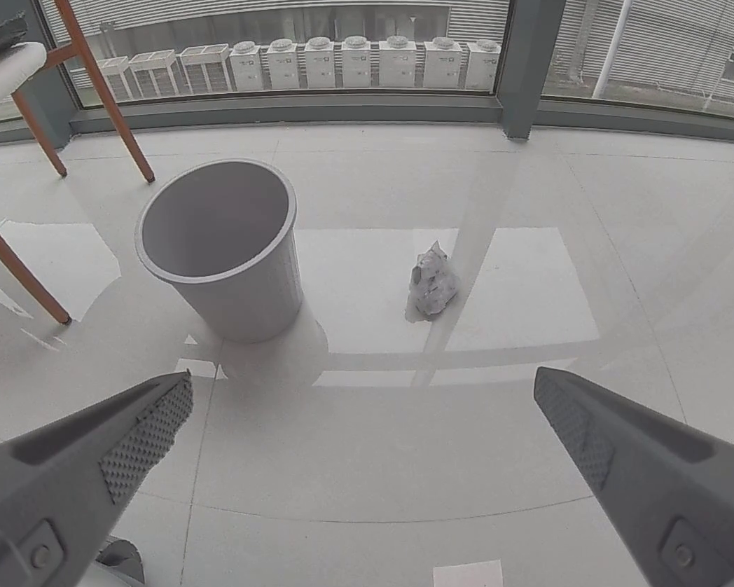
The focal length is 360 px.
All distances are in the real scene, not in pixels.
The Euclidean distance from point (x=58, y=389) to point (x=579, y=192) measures 45.2 in.
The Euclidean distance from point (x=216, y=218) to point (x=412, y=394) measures 16.4 in.
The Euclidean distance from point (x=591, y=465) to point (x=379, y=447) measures 18.6 in.
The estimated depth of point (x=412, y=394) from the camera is 21.9 in.
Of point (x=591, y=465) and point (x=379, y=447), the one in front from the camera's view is point (x=591, y=465).
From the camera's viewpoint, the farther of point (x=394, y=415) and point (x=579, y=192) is point (x=579, y=192).
